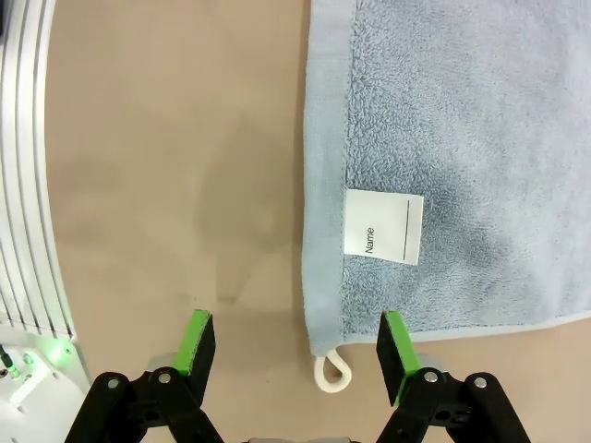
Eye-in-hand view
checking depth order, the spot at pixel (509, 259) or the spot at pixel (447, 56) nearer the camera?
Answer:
The spot at pixel (447, 56)
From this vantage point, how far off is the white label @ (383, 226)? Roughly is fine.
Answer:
~14 cm
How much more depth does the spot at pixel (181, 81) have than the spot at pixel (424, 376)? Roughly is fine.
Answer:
~3 cm
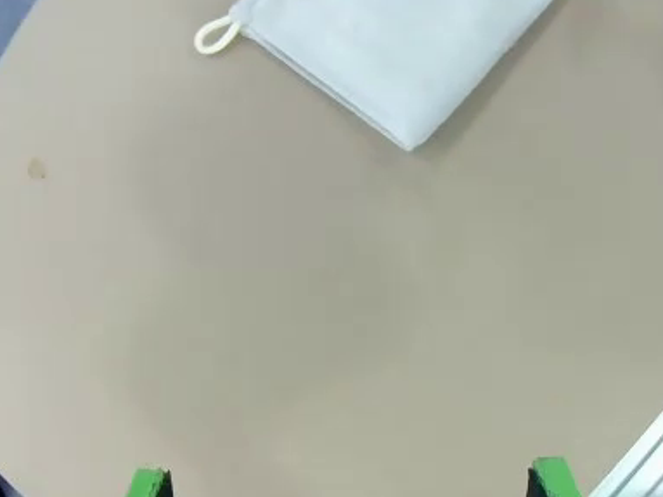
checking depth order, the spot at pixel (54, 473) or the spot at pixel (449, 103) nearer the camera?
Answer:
The spot at pixel (449, 103)
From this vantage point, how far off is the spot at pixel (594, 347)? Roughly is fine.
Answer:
~40 cm
